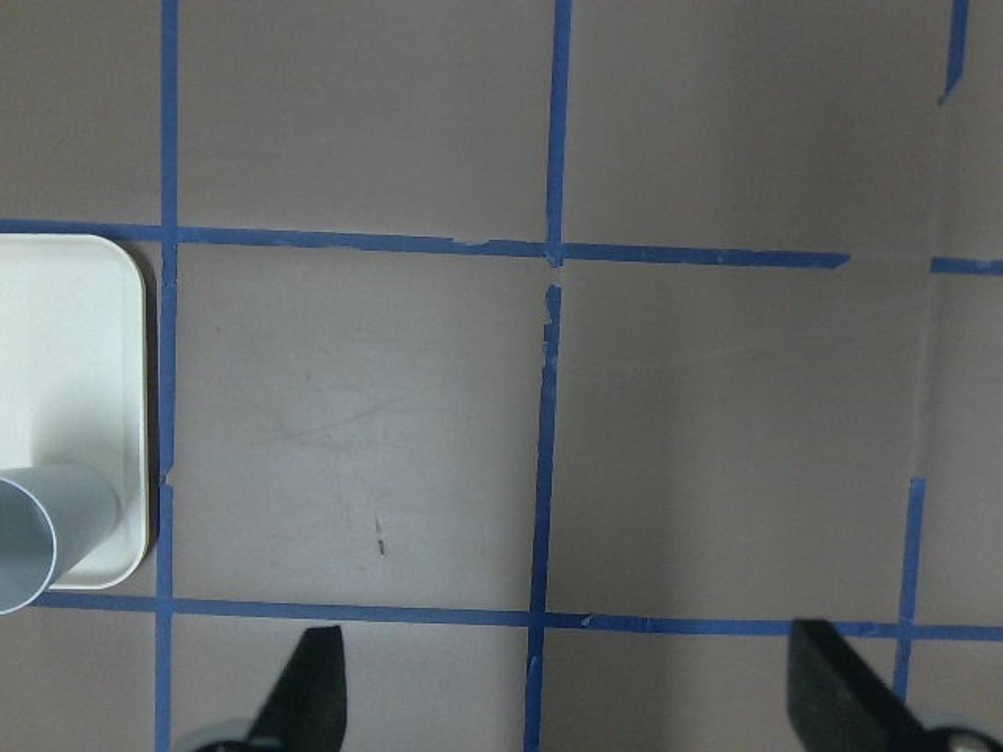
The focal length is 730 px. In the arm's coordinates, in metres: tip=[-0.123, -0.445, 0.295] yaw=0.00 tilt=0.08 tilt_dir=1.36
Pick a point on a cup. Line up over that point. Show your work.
Cup: pixel (57, 508)
Going straight down, the gripper lands at: (521, 453)
Gap right in the picture ≈ -0.254 m
Gap up in the picture ≈ -0.015 m
Picture right, in the arm's axes = (cos(yaw), sin(yaw)) = (cos(0.00), sin(0.00)) = (1.000, 0.000)
Picture up, in the arm's axes = (-sin(yaw), cos(yaw)) = (0.000, 1.000)
Move = gap right · picture right + gap up · picture up = -0.254 · (1.000, 0.000) + (-0.015) · (0.000, 1.000) = (-0.254, -0.015) m
New position = tip + move = (-0.123, -0.445) + (-0.254, -0.015) = (-0.377, -0.460) m
Length of the move = √((-0.254)² + (-0.015)²) = 0.254 m
Lined up to begin with (within 0.02 m)? 0.254 ≥ 0.02, so no
